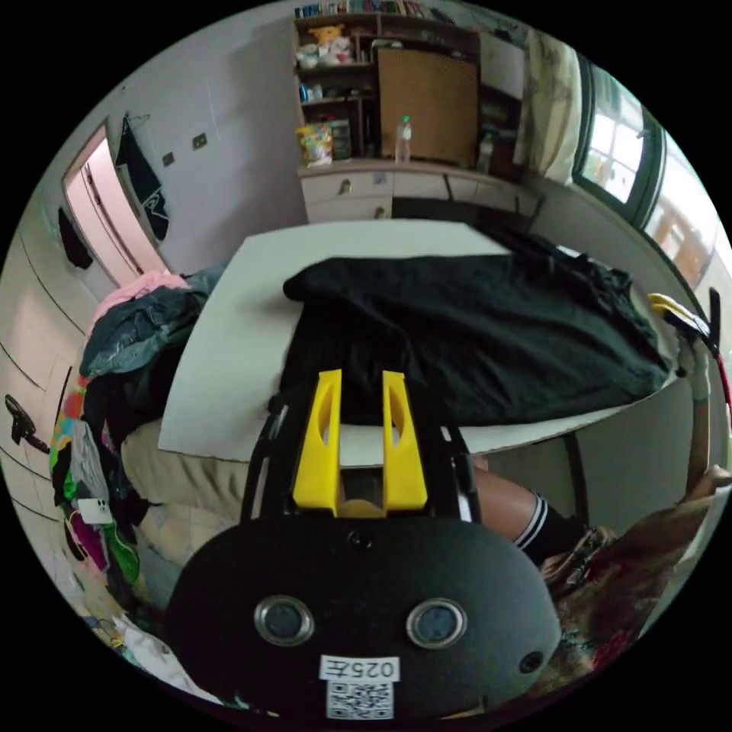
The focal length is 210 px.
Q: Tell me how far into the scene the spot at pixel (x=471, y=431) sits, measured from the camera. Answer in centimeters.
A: 19.9
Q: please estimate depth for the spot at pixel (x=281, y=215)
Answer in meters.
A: 1.362
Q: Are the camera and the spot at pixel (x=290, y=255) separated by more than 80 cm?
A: no
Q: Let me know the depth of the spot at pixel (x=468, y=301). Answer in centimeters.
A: 27.6
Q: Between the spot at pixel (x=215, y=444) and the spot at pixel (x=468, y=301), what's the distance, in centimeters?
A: 37.0
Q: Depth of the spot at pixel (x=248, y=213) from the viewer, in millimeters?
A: 1281
